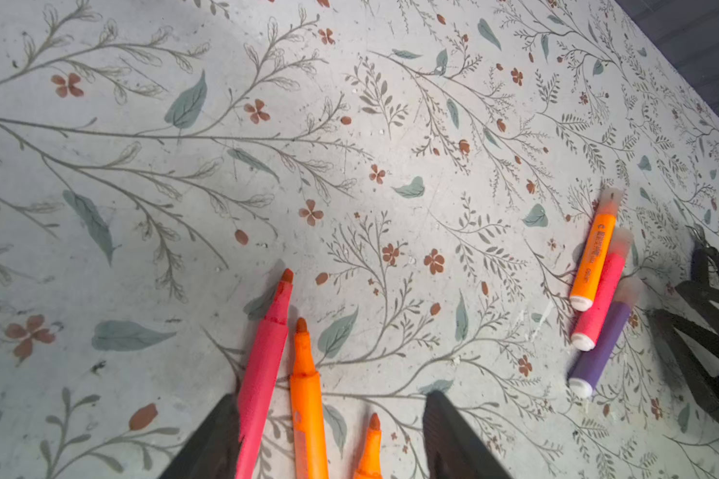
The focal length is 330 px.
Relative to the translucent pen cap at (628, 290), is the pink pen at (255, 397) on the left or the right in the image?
Left.
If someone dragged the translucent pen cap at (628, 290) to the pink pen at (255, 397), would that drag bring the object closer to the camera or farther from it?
Closer.
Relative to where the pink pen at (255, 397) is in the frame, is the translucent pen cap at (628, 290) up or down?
Up.
